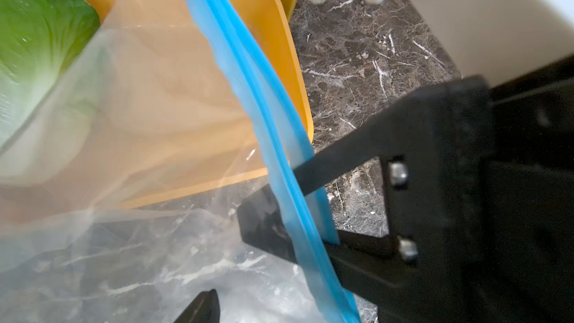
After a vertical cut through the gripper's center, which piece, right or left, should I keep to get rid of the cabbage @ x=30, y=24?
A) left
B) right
B
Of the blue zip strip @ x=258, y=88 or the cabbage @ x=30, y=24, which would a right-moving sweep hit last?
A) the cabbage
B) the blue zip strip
B
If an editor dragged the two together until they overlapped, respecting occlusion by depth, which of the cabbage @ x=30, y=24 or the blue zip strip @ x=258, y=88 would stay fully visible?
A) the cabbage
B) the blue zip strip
B
